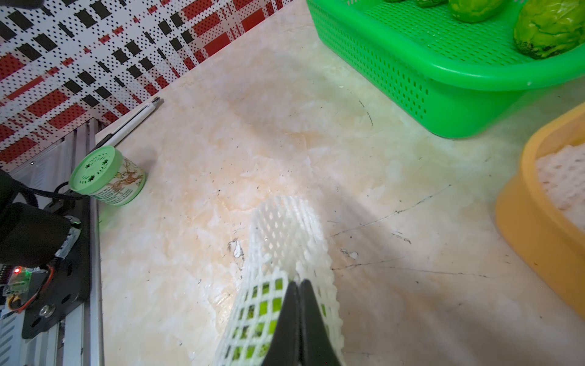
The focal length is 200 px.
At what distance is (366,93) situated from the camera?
0.923 feet

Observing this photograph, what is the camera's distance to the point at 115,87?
1.513 ft

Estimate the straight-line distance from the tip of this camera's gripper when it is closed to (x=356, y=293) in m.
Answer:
0.099

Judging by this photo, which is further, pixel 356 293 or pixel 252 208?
pixel 252 208

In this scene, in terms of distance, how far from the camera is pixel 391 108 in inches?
10.13

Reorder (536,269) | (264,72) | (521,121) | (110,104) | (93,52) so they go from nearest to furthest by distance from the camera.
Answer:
(536,269) → (521,121) → (264,72) → (93,52) → (110,104)

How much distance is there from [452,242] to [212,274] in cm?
22.4

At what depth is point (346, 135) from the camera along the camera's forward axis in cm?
25.4

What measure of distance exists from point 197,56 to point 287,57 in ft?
0.937

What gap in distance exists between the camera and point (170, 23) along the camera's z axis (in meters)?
0.454

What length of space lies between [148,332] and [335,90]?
345 mm

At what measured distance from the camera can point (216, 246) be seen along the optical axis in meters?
0.226

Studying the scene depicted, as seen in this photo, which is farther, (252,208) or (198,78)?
(198,78)

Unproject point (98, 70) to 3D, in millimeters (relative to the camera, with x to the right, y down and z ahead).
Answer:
(-414, -214, 432)

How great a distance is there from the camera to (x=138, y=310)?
0.699 feet

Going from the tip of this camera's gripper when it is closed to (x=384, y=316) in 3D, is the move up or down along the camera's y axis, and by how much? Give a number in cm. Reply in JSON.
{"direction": "down", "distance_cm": 4.8}

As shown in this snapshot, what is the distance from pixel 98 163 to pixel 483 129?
46.7 centimetres

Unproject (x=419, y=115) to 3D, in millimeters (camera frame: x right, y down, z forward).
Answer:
(133, -64, 218)

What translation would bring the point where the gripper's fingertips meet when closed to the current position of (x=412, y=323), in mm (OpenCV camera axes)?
(87, 49, 57)

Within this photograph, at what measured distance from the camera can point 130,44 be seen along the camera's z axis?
43.7 cm

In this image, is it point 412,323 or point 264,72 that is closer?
point 412,323

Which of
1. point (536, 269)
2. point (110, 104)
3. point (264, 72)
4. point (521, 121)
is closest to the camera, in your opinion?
point (536, 269)

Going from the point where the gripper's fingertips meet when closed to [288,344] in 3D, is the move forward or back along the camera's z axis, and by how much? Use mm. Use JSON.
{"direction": "back", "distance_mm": 32}

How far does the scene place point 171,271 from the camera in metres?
0.225

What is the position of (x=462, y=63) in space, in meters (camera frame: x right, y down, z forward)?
(0.111, -0.072, 0.136)

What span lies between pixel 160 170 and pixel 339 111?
0.280 meters

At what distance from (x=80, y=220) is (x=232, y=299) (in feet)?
0.878
